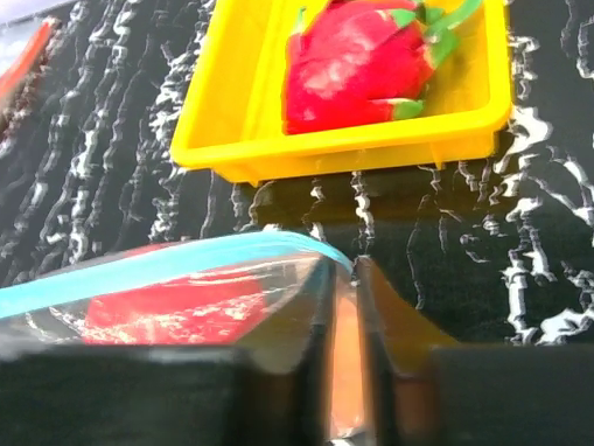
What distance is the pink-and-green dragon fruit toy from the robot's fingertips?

About 0.174 meters

